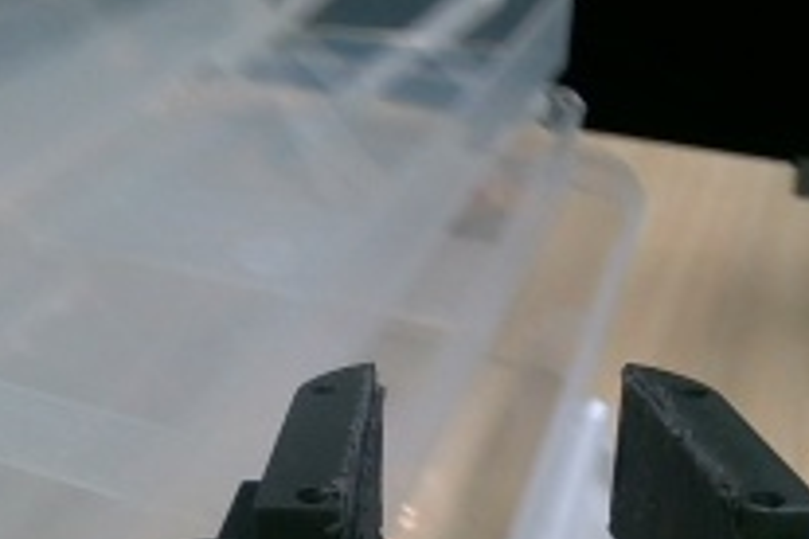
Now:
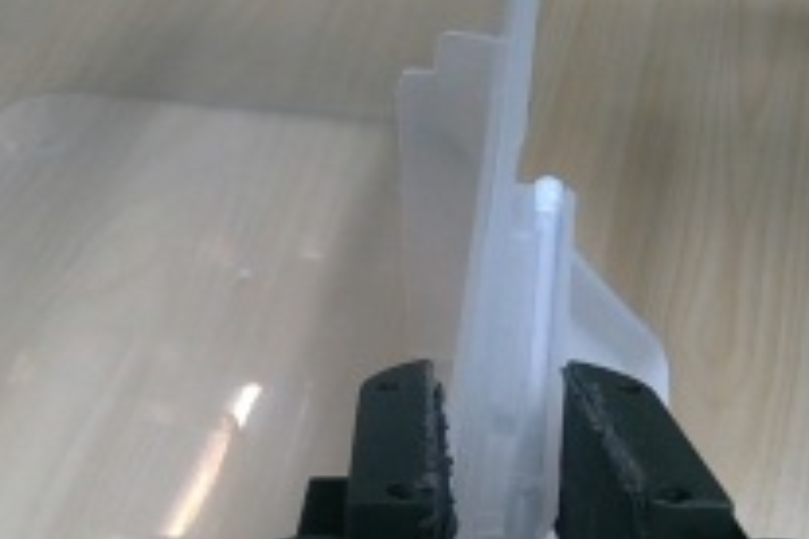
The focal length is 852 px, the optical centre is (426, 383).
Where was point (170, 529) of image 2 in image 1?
out of view
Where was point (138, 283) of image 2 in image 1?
hidden
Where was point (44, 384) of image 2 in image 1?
hidden
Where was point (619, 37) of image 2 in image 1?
[711, 315]
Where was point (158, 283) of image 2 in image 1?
hidden
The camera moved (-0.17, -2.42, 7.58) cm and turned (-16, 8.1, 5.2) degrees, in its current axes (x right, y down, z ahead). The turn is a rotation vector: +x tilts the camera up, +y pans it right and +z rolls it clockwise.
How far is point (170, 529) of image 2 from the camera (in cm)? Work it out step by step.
In image 1: out of view, so can't triangulate
Depth by eye ≈ 20.7 cm
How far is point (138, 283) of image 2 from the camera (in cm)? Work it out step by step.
In image 1: hidden, so can't triangulate
Depth by eye ≈ 24.8 cm
